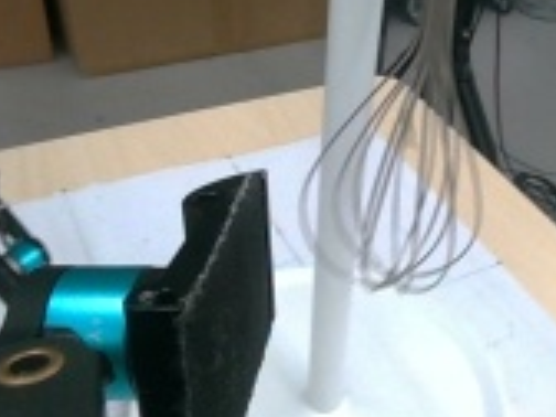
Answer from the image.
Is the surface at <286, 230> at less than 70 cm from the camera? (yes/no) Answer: yes
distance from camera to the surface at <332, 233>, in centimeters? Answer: 31.4 cm
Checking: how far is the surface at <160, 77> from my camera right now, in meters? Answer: 1.943 m
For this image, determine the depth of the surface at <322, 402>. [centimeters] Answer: 39.5 cm
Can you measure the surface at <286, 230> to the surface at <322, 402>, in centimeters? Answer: 16.5 cm
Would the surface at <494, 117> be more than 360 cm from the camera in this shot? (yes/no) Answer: no
